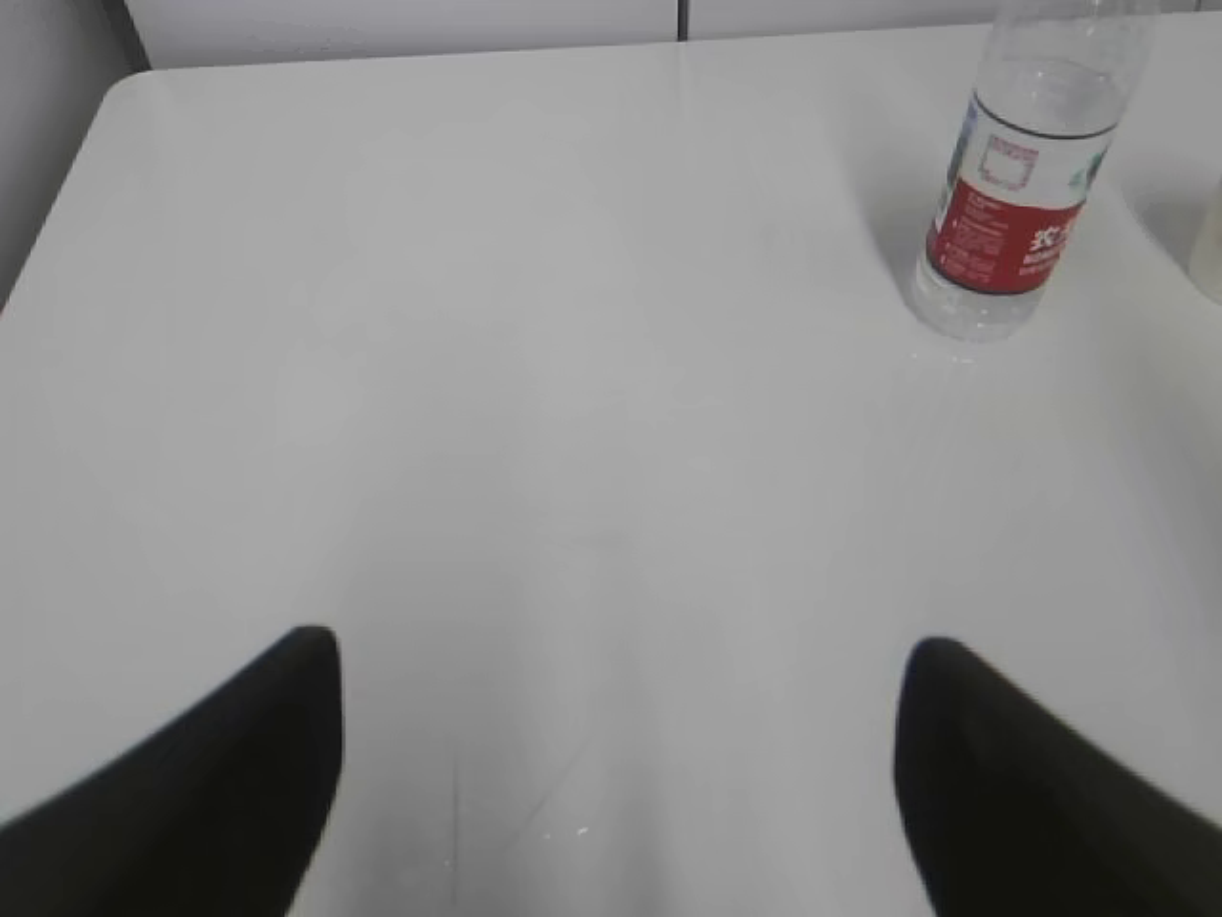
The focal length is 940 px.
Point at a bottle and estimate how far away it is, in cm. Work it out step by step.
Position in the image: (1016, 201)
Opposite edges: (960, 133), (1092, 182)
Apparent size = sqrt((1092 - 960)^2 + (182 - 133)^2) = 141 px
Real size ≈ 5.7 cm
Depth = focal length * real size / apparent size = 940 * 5.7 / 141 = 38.0 cm
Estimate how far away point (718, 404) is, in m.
0.44
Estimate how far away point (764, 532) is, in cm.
39.1
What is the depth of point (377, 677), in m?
0.35
